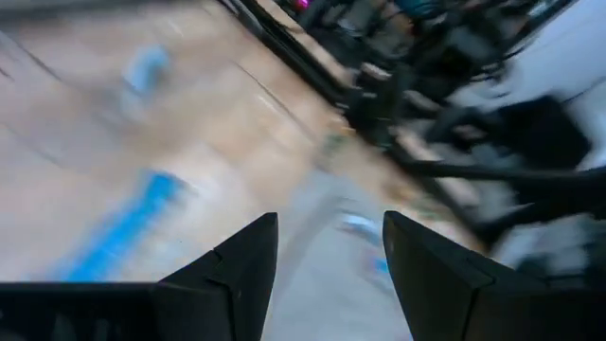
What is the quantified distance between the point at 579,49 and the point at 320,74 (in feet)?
12.18

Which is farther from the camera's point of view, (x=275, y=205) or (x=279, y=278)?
(x=275, y=205)

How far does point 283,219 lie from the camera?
37.4 centimetres

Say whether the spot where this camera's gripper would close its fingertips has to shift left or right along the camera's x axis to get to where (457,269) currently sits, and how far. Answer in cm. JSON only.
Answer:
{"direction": "right", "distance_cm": 2.2}

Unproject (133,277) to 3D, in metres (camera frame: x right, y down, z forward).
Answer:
(-0.137, 0.082, 0.243)

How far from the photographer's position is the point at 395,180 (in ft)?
1.95

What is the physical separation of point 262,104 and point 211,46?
12.8 centimetres

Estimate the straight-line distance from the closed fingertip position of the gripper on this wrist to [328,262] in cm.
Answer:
28.0

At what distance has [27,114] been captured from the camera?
0.866 feet

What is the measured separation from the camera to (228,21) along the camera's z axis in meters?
0.58

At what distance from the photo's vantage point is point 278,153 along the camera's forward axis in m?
0.45

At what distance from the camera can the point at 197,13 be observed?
52.8 centimetres

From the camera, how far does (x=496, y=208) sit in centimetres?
66.4

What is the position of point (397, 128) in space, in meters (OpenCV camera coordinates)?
(0.199, -0.099, 0.666)

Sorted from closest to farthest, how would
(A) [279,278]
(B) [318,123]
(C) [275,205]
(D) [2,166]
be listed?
(D) [2,166]
(A) [279,278]
(C) [275,205]
(B) [318,123]

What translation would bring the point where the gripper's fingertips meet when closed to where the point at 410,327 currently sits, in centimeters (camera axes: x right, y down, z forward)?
(1.9, 2.4, -2.5)

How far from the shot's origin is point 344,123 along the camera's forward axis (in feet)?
2.00

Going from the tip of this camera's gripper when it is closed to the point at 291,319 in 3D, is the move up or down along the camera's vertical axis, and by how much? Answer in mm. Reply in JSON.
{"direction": "down", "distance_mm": 125}

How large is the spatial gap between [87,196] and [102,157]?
4.4 cm

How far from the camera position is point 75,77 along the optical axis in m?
0.31

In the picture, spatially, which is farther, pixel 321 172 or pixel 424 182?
pixel 424 182

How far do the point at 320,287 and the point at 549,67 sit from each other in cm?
393.2

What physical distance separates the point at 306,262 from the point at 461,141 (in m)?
0.26

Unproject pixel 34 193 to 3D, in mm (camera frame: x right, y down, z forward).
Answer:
(-211, 15, 236)

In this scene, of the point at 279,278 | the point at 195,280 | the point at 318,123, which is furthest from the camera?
the point at 318,123

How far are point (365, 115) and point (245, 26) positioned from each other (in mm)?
295

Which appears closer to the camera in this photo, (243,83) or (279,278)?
(279,278)
